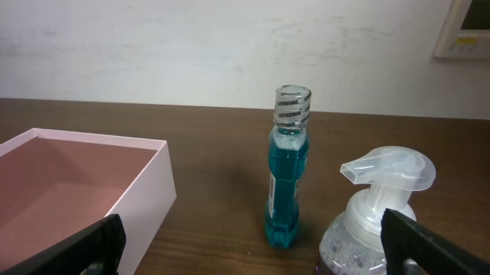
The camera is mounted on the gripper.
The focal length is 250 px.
Q1. Tell me how wide the blue mouthwash bottle is. Reply in plain English.
A1. Approximately 1.2 in.

Q2. Hey, which is nearer the camera, the blue mouthwash bottle or the white box? Reply in plain English.
A2. The blue mouthwash bottle is the nearer one.

